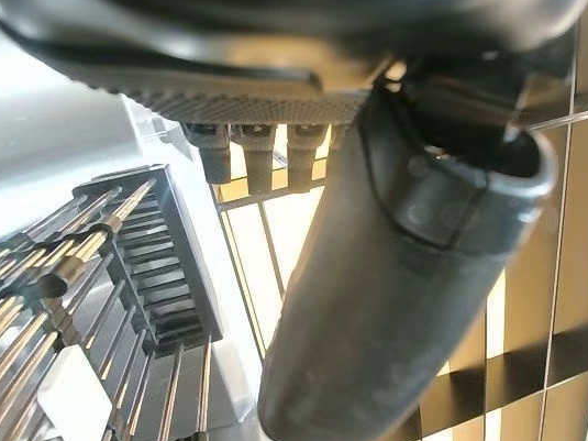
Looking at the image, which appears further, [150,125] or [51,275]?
[150,125]

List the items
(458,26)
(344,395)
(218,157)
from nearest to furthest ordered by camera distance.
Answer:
1. (458,26)
2. (344,395)
3. (218,157)

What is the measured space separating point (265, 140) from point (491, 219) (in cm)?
8.7

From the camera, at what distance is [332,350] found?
0.068m

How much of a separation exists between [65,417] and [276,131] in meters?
0.213

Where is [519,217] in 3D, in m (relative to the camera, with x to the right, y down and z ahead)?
(0.033, 0.000, 0.050)

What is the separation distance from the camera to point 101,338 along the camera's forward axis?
0.292 metres

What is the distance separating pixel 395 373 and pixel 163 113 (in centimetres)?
7.6

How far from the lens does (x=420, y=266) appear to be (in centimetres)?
5.5

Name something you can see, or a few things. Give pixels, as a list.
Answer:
- drying rack [97, 307]

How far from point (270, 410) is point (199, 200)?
0.336m

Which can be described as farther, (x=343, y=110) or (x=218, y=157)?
(x=218, y=157)

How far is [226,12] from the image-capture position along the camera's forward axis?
4.9 cm

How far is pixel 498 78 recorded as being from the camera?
0.053 meters

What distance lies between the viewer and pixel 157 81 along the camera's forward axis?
0.062 metres

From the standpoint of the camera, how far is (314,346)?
70 millimetres

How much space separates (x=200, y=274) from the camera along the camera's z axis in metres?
0.373

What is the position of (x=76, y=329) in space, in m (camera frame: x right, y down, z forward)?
(-0.158, 0.079, 0.250)
